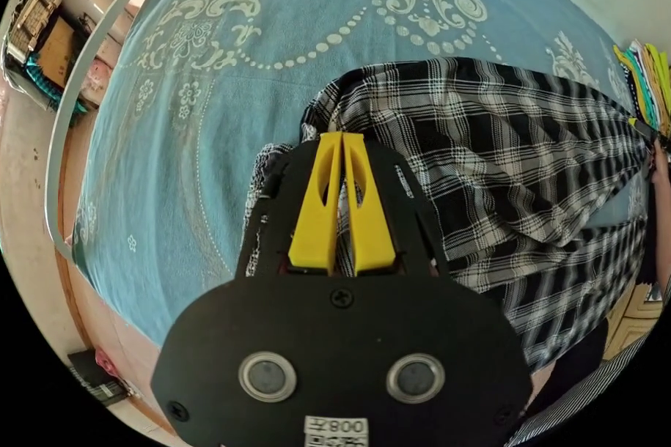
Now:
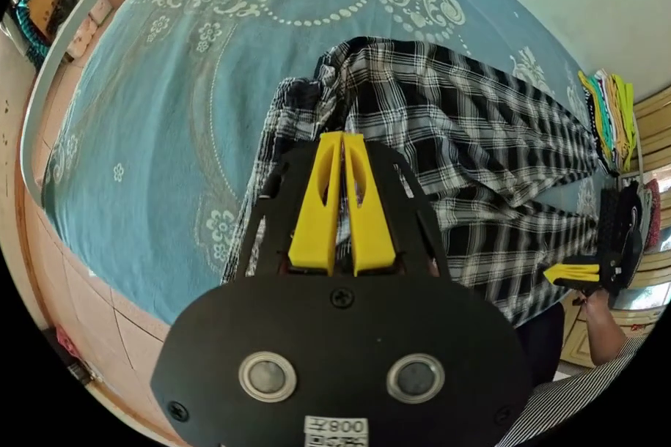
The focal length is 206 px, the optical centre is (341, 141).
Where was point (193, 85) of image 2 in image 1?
[180, 158]
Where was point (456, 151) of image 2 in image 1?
[492, 199]
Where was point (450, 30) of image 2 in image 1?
[472, 31]
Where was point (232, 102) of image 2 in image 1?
[218, 176]
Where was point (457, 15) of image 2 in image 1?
[477, 9]
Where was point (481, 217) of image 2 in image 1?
[522, 273]
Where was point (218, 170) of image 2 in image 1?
[214, 250]
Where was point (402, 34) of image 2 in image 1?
[410, 51]
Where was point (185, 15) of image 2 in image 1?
[167, 76]
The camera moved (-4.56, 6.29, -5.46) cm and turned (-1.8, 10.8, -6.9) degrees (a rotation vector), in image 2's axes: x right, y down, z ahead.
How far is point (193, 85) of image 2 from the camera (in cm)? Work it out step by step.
In image 1: (180, 158)
Lens distortion: too large to triangulate
Depth ~ 22.7 cm
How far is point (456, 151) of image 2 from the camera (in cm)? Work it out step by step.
In image 1: (492, 199)
Lens distortion: too large to triangulate
Depth ~ 27.0 cm
